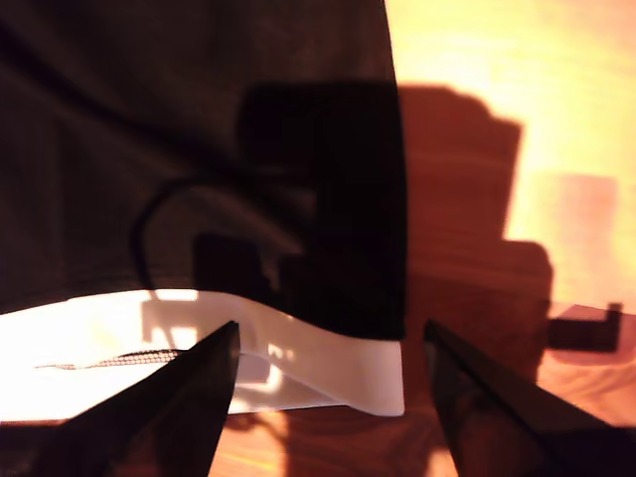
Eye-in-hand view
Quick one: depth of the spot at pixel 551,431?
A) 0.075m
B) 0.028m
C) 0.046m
A)

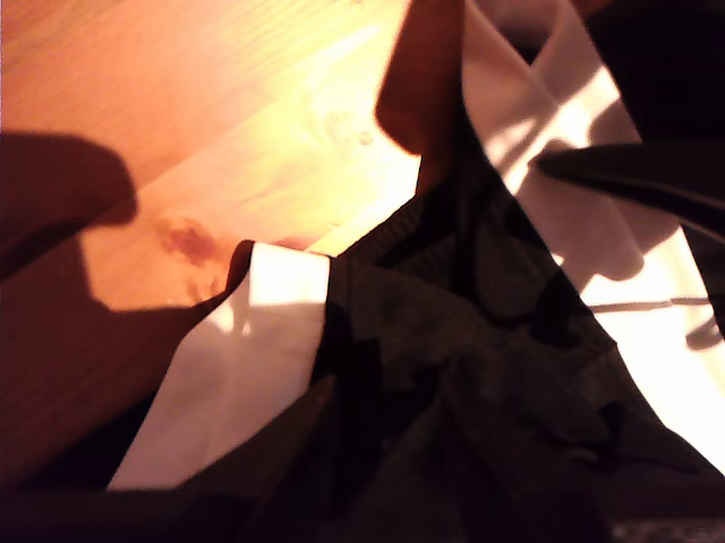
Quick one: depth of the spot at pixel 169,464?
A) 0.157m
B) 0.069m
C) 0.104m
A)

